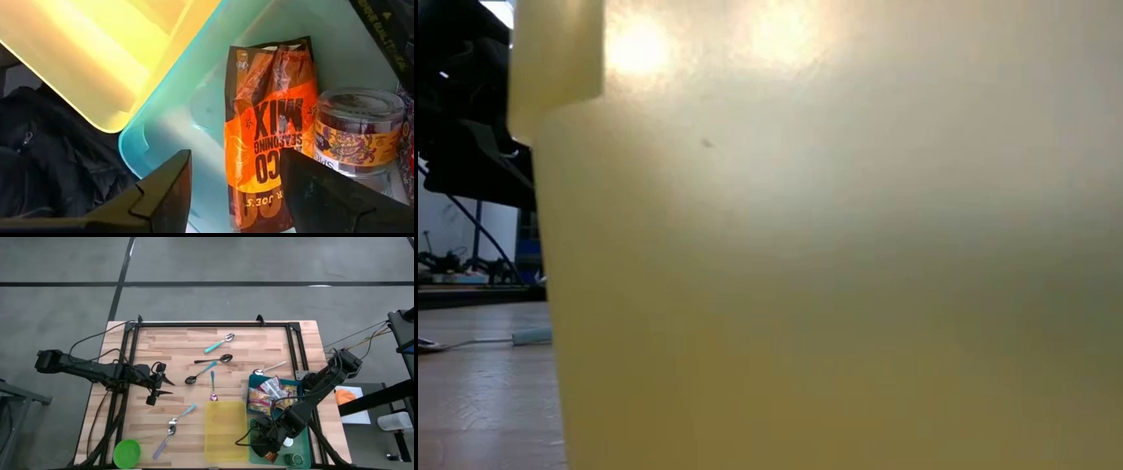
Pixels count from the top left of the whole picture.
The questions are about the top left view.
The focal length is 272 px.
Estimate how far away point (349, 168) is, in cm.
13.5
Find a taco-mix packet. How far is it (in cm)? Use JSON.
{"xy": [271, 136], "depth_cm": 14.1}
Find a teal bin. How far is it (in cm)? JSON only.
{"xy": [169, 139], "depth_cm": 22.8}
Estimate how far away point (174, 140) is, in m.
0.23
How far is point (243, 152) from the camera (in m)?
0.14
